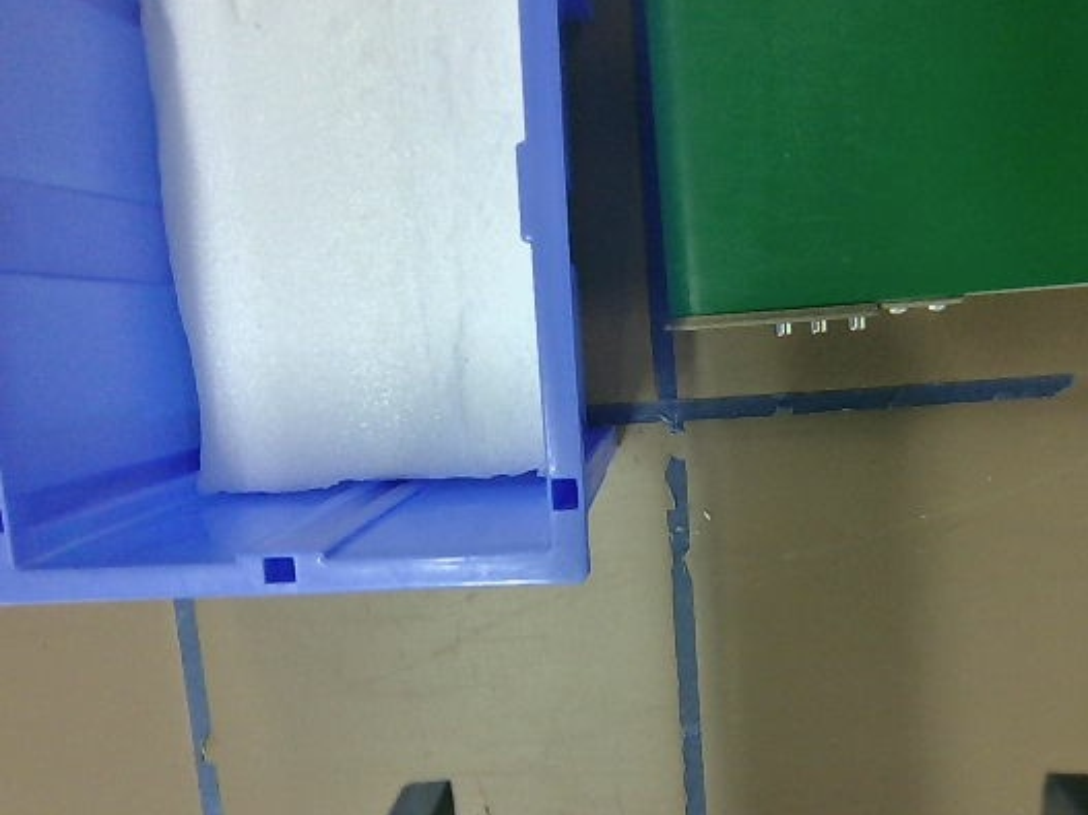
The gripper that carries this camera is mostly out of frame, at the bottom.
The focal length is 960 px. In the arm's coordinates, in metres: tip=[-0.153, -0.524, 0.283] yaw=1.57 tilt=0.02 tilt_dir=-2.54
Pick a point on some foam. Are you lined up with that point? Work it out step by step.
Foam: pixel (341, 93)
Where the gripper would land: (703, 519)
Offset right in the image ≈ -0.146 m
Offset up in the image ≈ 0.187 m
Image right, in the arm's axes = (cos(yaw), sin(yaw)) = (cos(1.57), sin(1.57)) = (0.001, 1.000)
Image up, in the arm's axes = (-sin(yaw), cos(yaw)) = (-1.000, 0.001)
Move = offset right × image right + offset up × image up = -0.146 × (0.001, 1.000) + 0.187 × (-1.000, 0.001) = (-0.187, -0.146) m
New position = tip + move = (-0.153, -0.524) + (-0.187, -0.146) = (-0.340, -0.670) m
Length of the move = √((-0.187)² + (-0.146)²) = 0.237 m
Lined up (within 0.02 m)? 0.237 ≥ 0.02, so no
